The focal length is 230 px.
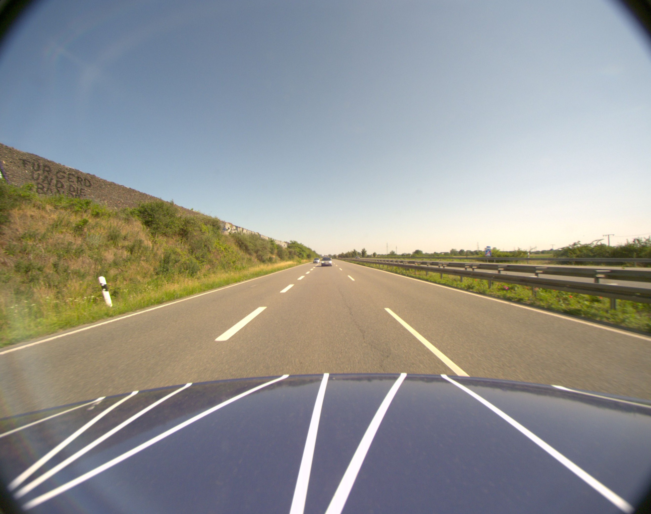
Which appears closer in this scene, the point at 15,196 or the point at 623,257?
the point at 15,196

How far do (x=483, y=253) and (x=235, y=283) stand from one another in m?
39.8

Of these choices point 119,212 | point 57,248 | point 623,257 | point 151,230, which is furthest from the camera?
point 623,257

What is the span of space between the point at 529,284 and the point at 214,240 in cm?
2275

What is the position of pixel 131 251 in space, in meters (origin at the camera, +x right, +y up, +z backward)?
(-11.34, 0.45, -13.30)

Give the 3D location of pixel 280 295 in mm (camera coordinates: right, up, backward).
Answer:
(-2048, -1613, -10232)

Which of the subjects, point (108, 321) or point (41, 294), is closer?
point (108, 321)

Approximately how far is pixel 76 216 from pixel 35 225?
2.40 meters

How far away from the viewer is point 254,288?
13.0 metres

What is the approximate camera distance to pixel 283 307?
25.6ft

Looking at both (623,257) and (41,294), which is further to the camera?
(623,257)

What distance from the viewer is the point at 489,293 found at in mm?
8732

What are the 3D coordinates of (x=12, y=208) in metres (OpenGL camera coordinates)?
(-12.07, 1.96, -8.79)

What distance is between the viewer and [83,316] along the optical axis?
646 centimetres

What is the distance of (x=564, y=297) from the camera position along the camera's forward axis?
22.6 ft

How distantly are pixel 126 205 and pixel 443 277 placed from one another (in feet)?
74.8

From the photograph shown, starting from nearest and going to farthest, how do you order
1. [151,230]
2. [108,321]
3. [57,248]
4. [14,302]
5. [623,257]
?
1. [108,321]
2. [14,302]
3. [57,248]
4. [151,230]
5. [623,257]

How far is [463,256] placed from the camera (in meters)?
36.5

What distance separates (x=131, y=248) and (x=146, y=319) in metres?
8.86

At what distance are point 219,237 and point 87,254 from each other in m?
16.3

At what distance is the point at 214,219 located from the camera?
26049 millimetres

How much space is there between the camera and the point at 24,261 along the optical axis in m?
8.40

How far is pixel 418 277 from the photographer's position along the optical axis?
14.7 m
